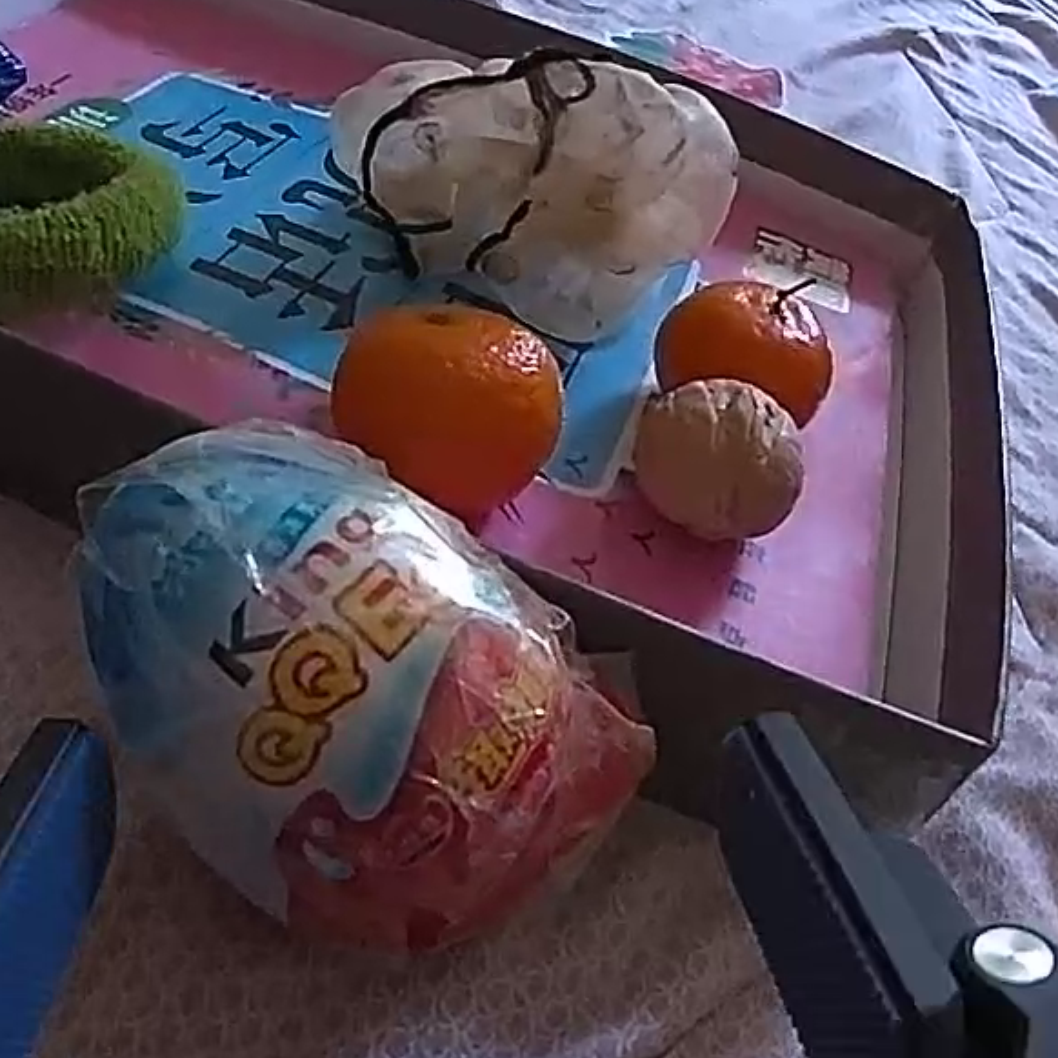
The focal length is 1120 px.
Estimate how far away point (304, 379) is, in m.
0.23
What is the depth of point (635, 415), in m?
0.24
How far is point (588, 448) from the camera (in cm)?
23.0
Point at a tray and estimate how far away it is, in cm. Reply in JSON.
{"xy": [197, 39], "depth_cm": 34.9}
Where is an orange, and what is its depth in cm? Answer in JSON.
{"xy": [449, 399], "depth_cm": 18.9}
